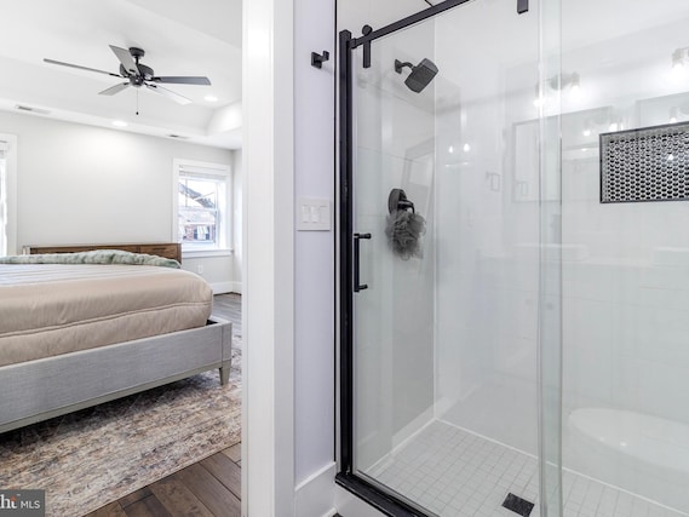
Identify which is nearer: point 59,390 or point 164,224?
point 59,390

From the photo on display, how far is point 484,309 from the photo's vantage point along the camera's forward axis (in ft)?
6.47

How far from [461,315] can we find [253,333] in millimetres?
1142

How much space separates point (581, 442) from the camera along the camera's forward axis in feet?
5.34

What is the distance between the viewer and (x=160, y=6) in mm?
2636

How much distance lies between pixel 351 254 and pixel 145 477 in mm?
1379

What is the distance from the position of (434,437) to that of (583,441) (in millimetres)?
648

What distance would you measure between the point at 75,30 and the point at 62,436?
3.04 metres

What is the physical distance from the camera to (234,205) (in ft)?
20.8

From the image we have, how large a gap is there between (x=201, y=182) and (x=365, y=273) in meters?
5.09

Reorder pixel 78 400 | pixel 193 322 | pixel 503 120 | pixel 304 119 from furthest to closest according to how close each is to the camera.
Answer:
pixel 193 322 → pixel 78 400 → pixel 503 120 → pixel 304 119

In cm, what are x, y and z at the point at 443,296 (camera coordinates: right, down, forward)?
(53, 20, 206)

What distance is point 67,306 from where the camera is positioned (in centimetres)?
213

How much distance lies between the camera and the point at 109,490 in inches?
65.9

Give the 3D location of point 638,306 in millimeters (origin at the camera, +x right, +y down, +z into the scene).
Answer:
(1246, 205, 1628)

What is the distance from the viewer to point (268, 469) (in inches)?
53.9

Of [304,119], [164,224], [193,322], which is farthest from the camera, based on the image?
[164,224]

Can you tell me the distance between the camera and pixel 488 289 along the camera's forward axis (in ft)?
6.30

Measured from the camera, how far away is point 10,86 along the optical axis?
3867 millimetres

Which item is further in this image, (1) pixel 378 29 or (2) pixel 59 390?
(2) pixel 59 390

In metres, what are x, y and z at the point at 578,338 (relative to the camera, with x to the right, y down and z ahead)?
(1.08, 0.37, 1.78)

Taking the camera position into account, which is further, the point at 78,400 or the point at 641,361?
the point at 78,400

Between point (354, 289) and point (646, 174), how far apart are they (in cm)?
130
